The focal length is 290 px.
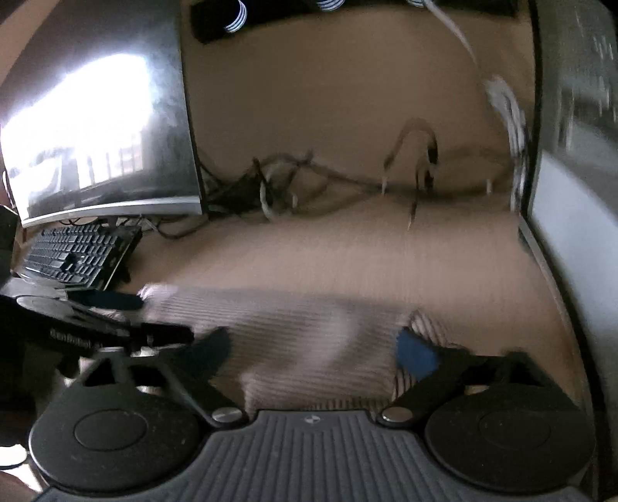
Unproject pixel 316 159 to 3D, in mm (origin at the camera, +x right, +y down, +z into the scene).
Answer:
(5, -147, 401)

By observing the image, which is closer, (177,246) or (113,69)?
(113,69)

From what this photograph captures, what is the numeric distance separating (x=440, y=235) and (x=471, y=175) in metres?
0.108

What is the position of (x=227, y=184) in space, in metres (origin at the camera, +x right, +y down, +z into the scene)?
(-0.154, -0.139, 0.493)

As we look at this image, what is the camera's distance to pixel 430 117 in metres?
0.324

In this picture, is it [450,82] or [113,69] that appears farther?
[450,82]

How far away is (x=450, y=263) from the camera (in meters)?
0.292

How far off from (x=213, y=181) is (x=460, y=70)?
44.8 cm

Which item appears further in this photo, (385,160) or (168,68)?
(385,160)

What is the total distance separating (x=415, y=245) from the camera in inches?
12.80

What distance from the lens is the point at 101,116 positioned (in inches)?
9.91

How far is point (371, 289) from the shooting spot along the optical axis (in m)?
0.278

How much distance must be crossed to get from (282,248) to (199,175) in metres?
0.141

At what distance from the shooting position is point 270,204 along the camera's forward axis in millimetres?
391

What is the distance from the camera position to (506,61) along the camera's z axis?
243mm

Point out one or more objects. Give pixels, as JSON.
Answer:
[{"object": "striped underlayer", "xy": [425, 328]}]

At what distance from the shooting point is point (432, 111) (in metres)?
0.320

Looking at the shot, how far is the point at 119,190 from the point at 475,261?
441mm
